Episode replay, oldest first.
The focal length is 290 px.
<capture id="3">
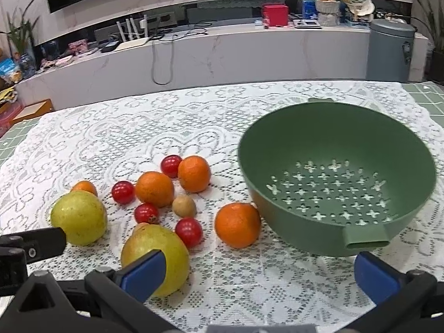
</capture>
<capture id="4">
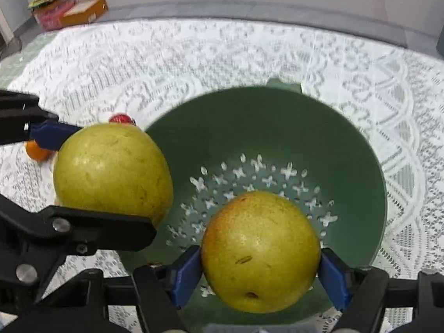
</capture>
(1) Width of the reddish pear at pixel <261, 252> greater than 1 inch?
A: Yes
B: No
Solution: A: Yes
